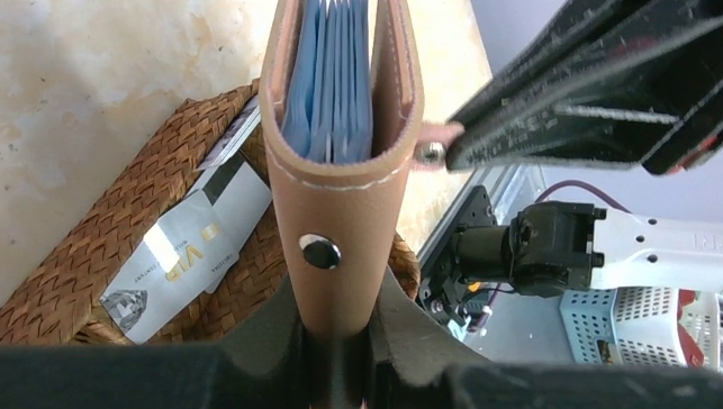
depth of point x=620, y=256
[mm] Tell me briefly.
Approximately 431 mm.

For this image, determine the depth of point x=193, y=142. [mm] Tell me briefly.
About 233 mm.

Could you tell me how far apart point x=461, y=139 and point x=477, y=302 really are (mm)? Tell me briefly.
approx 464 mm

What's the range from the camera to point x=461, y=139 (mm)? Tell me briefly.
The depth is 154 mm.

Can you tell me which is farther away, point x=630, y=1 or point x=443, y=72? Tell me briefly.
Point x=443, y=72 is the farther one.

Compute the depth of point x=560, y=133 in camera coordinates. [mm] Tell me briefly.
168 mm.

